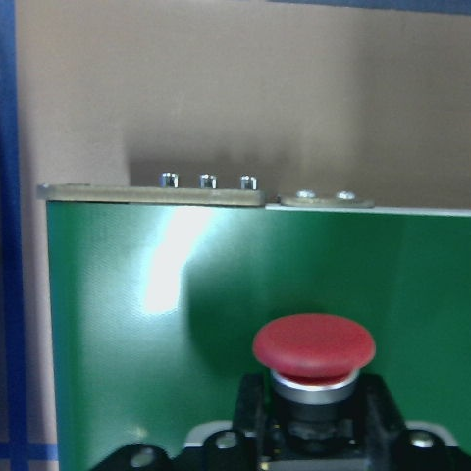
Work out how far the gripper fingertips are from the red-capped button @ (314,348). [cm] ~3.0 cm
